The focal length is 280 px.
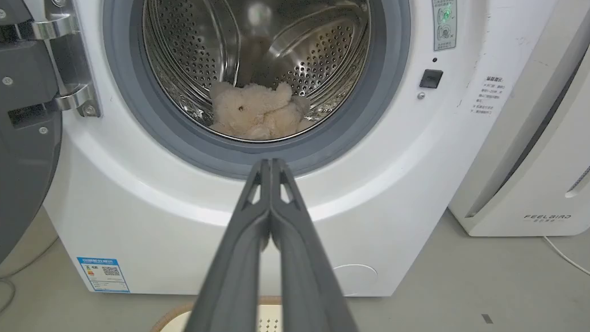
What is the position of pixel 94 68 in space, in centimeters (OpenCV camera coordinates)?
(-22.8, -11.1, 29.3)

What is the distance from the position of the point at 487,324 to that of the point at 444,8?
2.143 ft

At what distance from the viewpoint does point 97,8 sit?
0.851 feet

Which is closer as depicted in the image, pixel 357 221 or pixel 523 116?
pixel 357 221

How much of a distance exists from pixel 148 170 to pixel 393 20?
0.36 metres

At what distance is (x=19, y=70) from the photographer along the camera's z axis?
0.22 m

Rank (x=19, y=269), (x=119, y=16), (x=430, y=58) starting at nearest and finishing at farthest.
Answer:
(x=119, y=16) → (x=430, y=58) → (x=19, y=269)

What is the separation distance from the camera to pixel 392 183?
40.8cm

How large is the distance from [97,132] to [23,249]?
49.7 centimetres

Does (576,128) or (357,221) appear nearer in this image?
(357,221)

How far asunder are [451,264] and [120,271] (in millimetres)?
751

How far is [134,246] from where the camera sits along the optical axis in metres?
0.44

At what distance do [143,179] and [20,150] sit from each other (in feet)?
0.49

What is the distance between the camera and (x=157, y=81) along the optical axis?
0.39 meters

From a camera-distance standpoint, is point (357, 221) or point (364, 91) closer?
point (364, 91)

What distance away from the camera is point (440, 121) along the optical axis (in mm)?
367

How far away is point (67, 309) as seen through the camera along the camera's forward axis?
0.51 m

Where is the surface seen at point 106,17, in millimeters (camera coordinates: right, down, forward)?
(-195, -153, 263)

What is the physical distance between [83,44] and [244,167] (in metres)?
0.24

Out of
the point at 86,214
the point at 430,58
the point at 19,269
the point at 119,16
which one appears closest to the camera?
the point at 119,16

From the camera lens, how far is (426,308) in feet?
2.07

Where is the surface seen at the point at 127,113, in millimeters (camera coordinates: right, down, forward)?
(-209, -65, 329)

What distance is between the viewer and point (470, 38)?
308 mm
